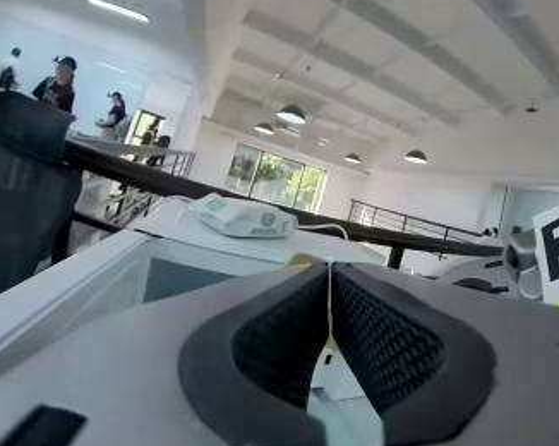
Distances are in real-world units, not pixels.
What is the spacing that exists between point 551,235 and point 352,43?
15.859 ft

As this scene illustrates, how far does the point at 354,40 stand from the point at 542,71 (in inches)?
124.46

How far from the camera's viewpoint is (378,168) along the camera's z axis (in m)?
6.63

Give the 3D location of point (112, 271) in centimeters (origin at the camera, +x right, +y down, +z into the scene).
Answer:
(-16.1, 5.4, 24.8)

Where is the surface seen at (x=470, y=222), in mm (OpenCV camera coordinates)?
(4318, 243, 5097)

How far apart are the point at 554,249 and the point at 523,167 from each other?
20.248ft

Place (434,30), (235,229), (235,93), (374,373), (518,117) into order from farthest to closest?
(235,93) → (518,117) → (434,30) → (235,229) → (374,373)

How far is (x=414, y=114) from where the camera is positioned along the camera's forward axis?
17.751 ft

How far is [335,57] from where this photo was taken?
164.38 inches

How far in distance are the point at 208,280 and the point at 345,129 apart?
6784 millimetres

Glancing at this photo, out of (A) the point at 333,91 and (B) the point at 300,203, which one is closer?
(A) the point at 333,91

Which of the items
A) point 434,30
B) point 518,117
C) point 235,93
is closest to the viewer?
point 434,30

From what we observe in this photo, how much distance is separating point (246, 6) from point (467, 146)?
5.64 m

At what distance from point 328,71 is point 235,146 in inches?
110.65

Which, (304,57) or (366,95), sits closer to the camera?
(304,57)

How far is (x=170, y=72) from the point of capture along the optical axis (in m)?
4.38

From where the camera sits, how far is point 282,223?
1.645 feet

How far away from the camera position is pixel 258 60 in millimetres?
4924

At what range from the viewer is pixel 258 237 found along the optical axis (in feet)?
1.58

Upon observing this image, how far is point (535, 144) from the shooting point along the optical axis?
357.7 centimetres

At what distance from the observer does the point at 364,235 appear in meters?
1.13

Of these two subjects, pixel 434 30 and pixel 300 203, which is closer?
pixel 434 30

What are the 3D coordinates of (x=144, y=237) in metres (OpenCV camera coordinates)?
(-0.171, 0.025, 0.334)
